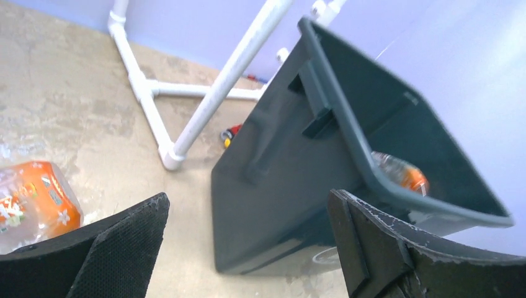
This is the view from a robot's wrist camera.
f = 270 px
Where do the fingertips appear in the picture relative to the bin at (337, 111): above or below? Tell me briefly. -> The fingertips appear below the bin at (337, 111) in the picture.
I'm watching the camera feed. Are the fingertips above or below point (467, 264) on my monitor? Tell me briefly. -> In the image, the fingertips are above point (467, 264).
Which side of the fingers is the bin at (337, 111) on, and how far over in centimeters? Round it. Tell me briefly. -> About 7 centimetres to the right.
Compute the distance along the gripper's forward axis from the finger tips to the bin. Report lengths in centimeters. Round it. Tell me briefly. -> Still 11 centimetres.
